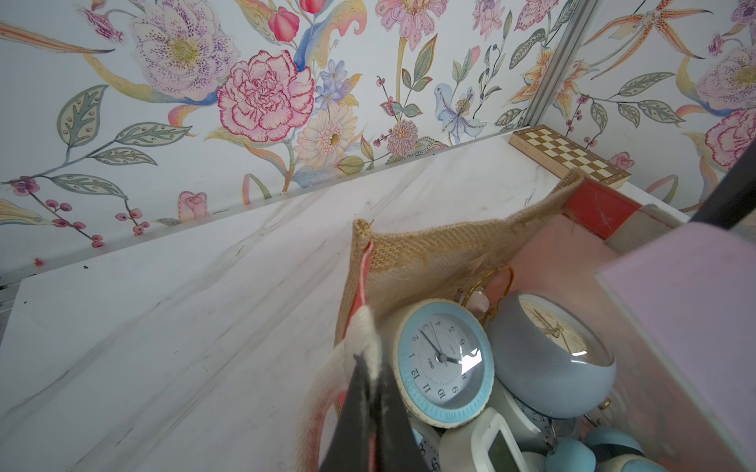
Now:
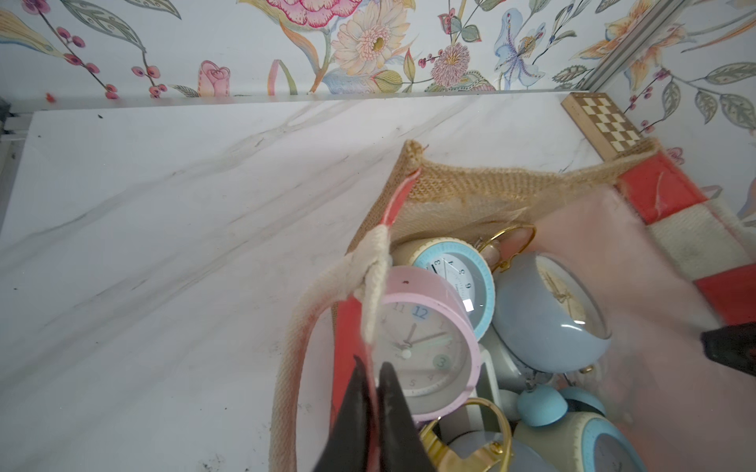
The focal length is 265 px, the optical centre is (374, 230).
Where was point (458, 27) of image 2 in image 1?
[399, 108]
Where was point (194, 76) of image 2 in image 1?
[174, 207]
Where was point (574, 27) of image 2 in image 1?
[497, 83]
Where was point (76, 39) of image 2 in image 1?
[63, 206]
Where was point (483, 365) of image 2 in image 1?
[499, 433]
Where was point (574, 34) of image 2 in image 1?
[499, 88]
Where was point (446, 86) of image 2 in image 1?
[404, 155]
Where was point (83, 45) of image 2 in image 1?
[70, 209]
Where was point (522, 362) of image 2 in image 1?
[539, 413]
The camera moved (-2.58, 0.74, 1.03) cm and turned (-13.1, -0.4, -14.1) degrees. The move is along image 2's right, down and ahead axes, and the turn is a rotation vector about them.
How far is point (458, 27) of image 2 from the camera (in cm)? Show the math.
In image 1: (399, 108)
Lens distortion: small, but non-square pixels can throw off triangulation
Depth by eye ~ 49.7 cm
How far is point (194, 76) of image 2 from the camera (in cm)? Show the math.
In image 1: (174, 207)
Lens distortion: small, but non-square pixels can throw off triangulation
Depth by eye ~ 41.3 cm
